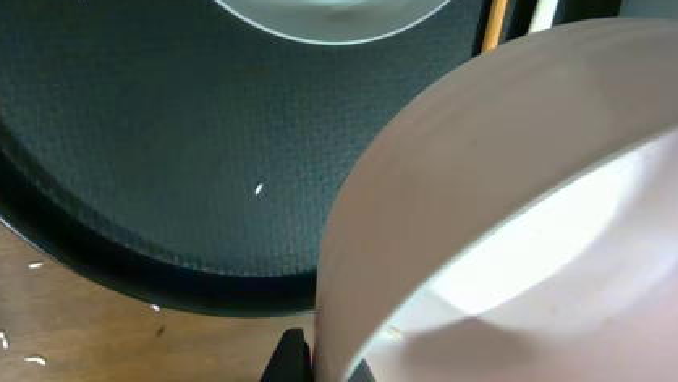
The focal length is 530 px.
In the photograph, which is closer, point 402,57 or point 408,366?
point 408,366

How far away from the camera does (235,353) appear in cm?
33.4

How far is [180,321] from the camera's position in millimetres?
310

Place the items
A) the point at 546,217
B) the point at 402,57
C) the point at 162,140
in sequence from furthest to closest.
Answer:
the point at 402,57 > the point at 162,140 > the point at 546,217

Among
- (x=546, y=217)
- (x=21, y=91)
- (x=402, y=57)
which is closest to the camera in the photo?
(x=546, y=217)

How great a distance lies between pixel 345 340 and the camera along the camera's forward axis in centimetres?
7.4

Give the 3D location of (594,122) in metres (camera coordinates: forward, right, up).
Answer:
(0.066, 0.032, 0.009)

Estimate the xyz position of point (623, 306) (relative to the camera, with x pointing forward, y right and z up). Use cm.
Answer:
(14.0, 7.5, -3.0)

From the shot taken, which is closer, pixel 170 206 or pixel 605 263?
pixel 605 263

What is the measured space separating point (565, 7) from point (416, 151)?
0.899 feet

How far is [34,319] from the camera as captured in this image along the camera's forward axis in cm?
28.0

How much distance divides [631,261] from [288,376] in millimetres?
103

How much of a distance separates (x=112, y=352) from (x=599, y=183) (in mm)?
280

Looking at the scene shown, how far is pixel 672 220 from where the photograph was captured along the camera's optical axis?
13.1 cm

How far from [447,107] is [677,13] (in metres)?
0.264

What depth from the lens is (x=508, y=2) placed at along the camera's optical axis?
0.969ft

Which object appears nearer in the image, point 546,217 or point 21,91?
point 546,217

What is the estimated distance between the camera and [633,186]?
0.126m

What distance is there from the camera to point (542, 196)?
6.2 cm

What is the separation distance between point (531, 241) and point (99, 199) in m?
0.215

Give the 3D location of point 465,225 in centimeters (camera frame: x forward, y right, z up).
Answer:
(6.6, 1.6, -0.4)

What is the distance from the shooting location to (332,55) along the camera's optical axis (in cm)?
27.5
